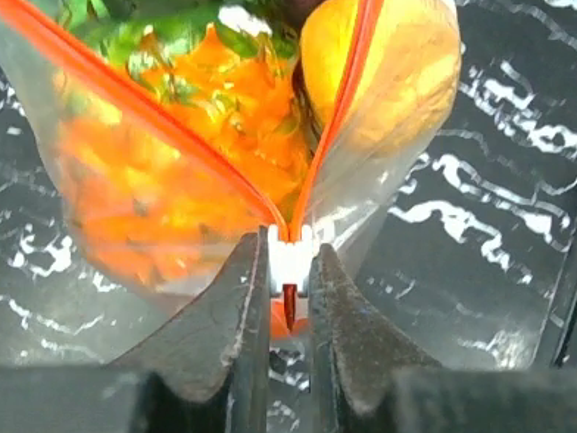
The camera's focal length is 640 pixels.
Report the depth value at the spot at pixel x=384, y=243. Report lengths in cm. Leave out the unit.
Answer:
45.2
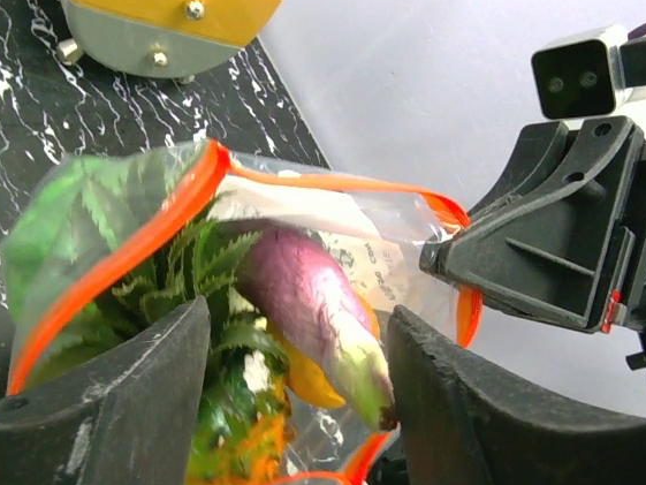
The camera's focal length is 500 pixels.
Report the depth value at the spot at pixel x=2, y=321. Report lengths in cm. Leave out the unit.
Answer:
37.4
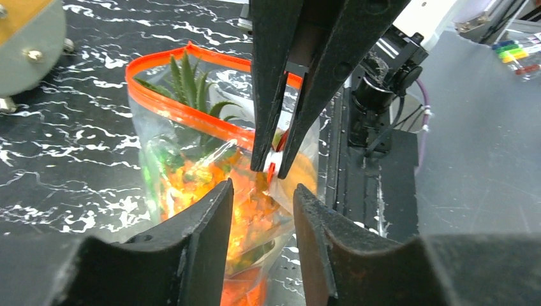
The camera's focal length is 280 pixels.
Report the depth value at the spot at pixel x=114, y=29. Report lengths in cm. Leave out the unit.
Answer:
55.9
